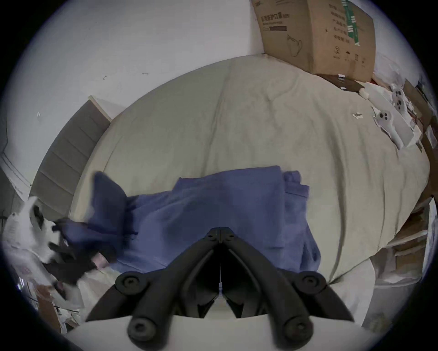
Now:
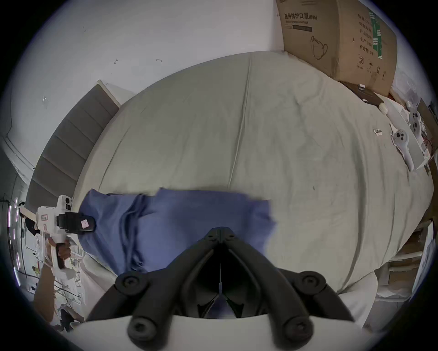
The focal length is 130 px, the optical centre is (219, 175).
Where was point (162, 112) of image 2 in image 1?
[147, 123]
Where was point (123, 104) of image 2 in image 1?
[114, 118]
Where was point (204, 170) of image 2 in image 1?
[180, 171]
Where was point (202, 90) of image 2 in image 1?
[183, 99]
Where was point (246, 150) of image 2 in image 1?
[217, 149]
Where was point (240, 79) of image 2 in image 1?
[217, 85]
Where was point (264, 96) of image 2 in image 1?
[238, 98]
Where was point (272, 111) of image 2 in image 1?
[243, 111]
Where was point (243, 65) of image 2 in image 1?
[222, 71]
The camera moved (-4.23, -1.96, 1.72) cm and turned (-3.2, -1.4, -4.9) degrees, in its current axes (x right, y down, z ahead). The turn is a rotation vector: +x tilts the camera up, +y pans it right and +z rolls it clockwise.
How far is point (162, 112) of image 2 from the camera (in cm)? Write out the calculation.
Match in image 1: (147, 123)
Lens distortion: too large to triangulate
Depth by eye ~ 41.3 cm
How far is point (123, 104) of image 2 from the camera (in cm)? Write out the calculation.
Match in image 1: (114, 118)
Lens distortion: too large to triangulate
Depth by eye ~ 88.1 cm
